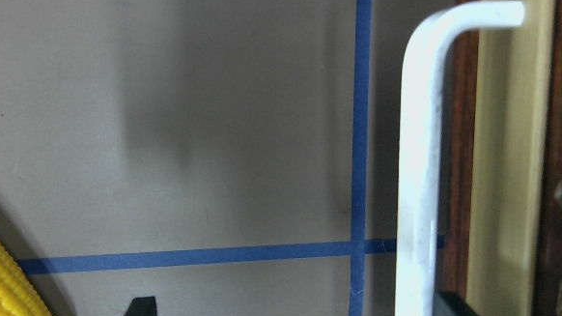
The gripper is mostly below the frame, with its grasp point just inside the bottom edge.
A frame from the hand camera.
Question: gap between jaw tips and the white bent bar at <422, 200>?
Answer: Something like 2.4 in.

